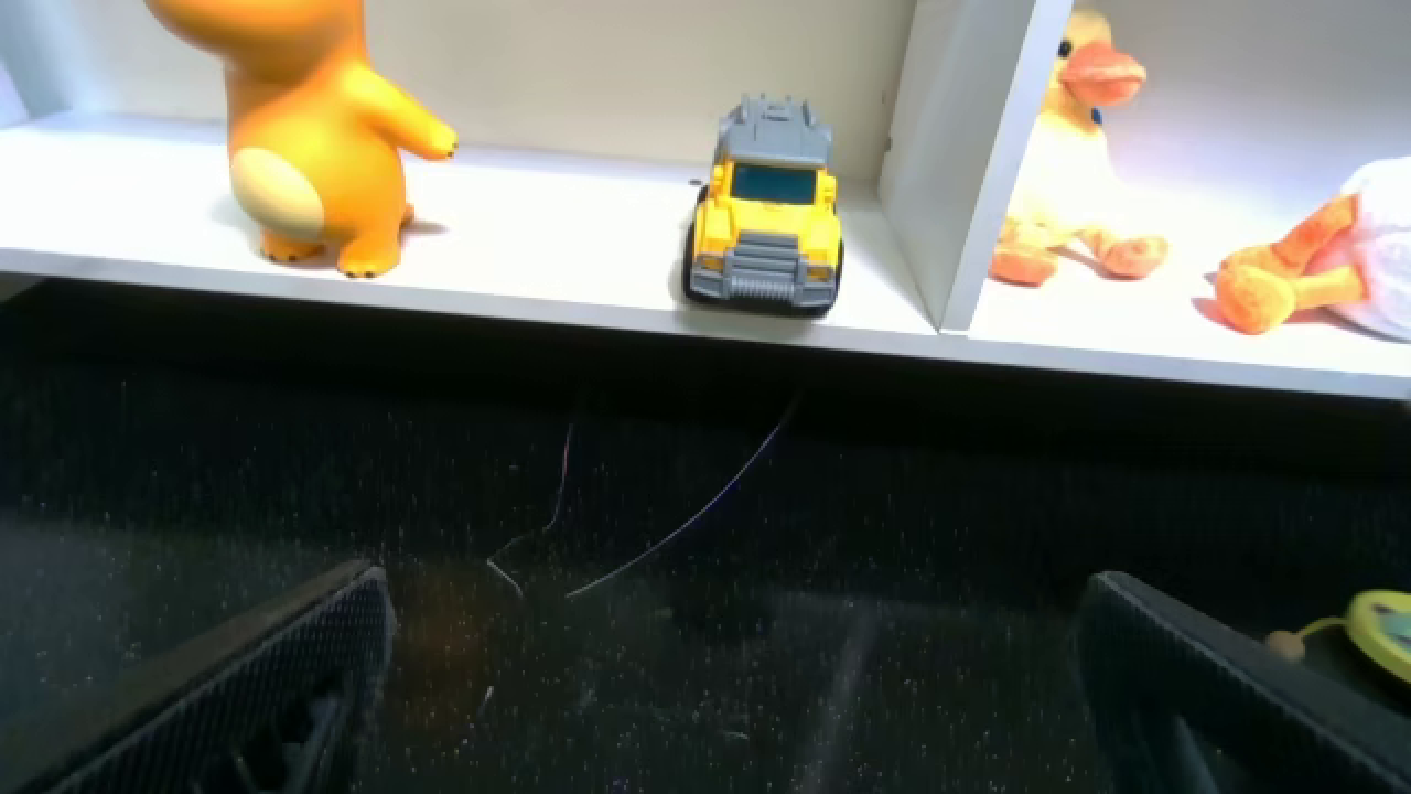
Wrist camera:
Judging from the image, how far is the yellow toy truck at (761, 263) from the yellow plush duck at (1065, 206)? [millimetres]
165 millimetres.
Can you tell how far the yellow toy truck at (761, 263) is from the camera? [millimetres]
275 millimetres.
What's the yellow toy truck at (761, 263)'s width? [millimetres]
53 millimetres.
the depth at the yellow plush duck at (1065, 206)? [millimetres]
334 millimetres.
